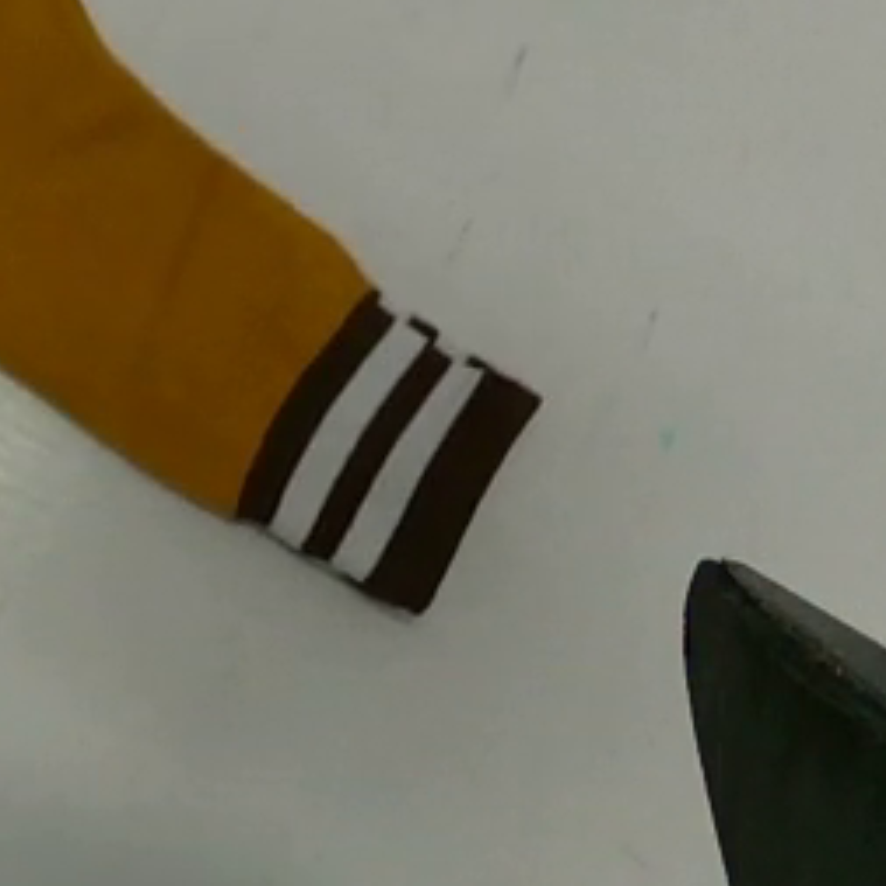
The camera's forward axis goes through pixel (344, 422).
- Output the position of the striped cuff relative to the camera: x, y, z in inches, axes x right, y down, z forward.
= 0.5, 0.1, 14.8
